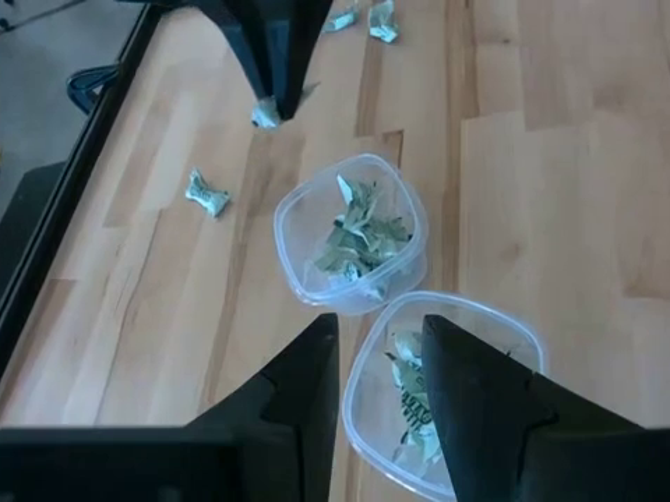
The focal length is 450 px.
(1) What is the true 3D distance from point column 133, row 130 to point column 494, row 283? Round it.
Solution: About 43 centimetres.
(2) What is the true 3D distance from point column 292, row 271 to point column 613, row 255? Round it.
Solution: About 18 centimetres.
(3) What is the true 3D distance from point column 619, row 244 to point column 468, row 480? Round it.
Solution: About 23 centimetres.
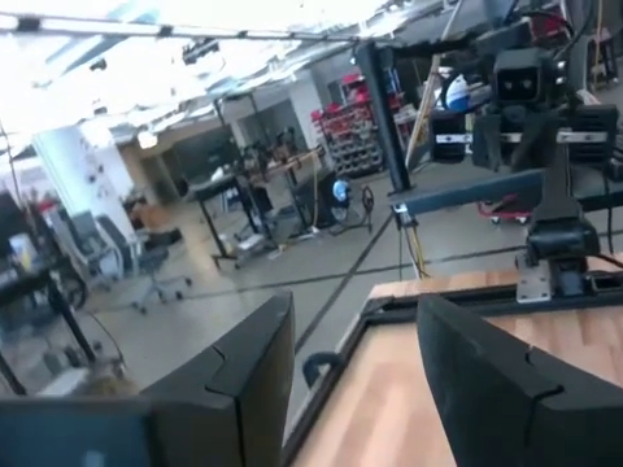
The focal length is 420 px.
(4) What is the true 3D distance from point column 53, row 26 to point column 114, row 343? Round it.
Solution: About 317 centimetres.
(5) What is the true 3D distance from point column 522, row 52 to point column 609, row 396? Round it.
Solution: About 49 centimetres.
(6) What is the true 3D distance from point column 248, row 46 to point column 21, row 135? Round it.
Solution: About 266 centimetres.
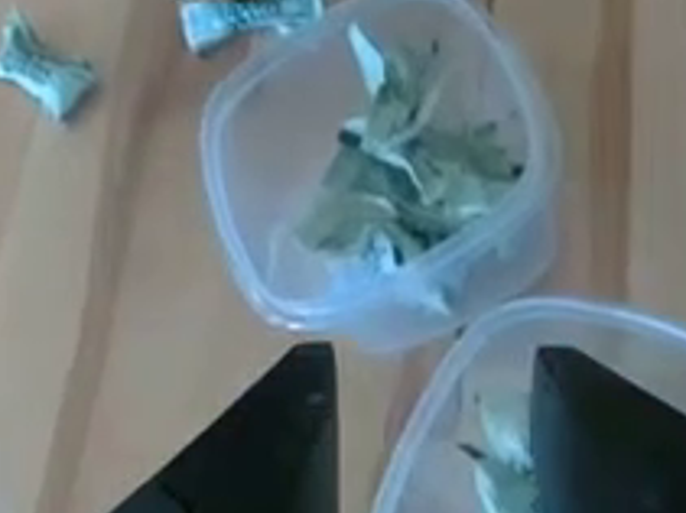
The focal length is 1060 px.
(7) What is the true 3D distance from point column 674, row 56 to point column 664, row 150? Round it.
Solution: About 3 centimetres.
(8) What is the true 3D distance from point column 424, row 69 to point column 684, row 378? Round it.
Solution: About 10 centimetres.
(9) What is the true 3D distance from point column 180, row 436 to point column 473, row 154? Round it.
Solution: About 13 centimetres.
